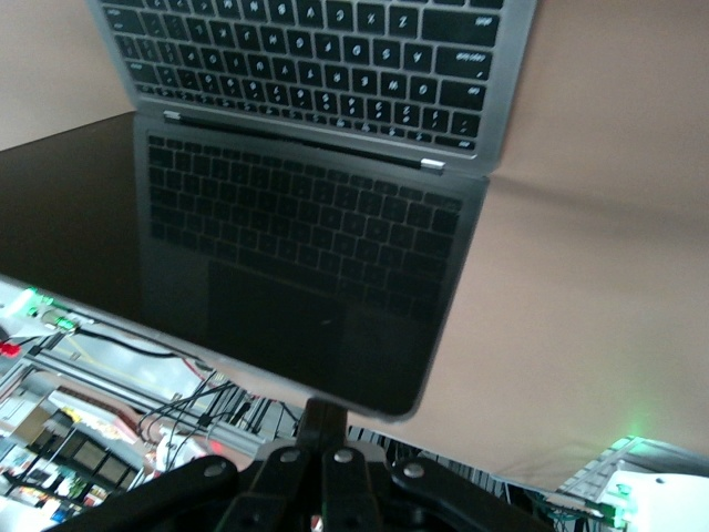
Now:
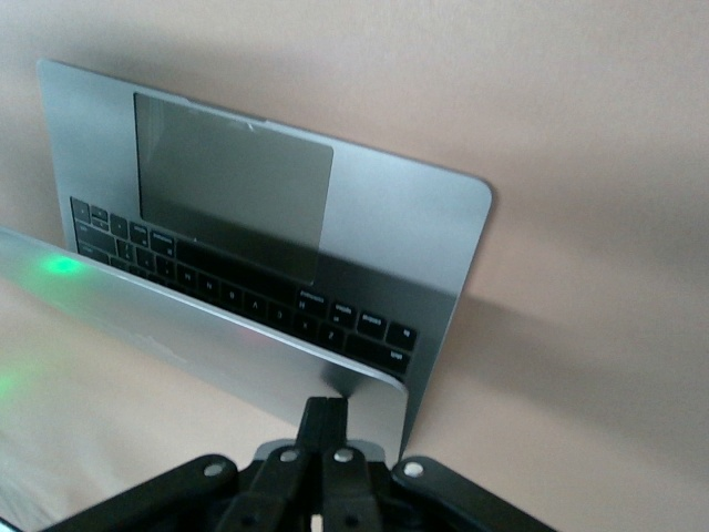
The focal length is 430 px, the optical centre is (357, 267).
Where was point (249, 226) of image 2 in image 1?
out of view
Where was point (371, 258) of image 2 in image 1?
out of view
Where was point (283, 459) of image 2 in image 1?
on the gripper
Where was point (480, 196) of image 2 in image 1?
out of view
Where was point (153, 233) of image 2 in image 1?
out of view
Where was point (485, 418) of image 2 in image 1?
[595, 79]
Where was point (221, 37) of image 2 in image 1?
out of view
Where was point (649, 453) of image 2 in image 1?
out of view
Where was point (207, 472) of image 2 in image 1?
on the gripper
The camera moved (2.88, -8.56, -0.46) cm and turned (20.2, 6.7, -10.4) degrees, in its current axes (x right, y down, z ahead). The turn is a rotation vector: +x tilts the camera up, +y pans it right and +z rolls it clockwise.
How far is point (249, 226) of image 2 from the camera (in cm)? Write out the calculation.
Match in image 1: out of view, so can't triangulate
Depth ≈ 26.5 cm
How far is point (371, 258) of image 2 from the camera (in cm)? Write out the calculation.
Match in image 1: out of view, so can't triangulate
Depth ≈ 24.2 cm
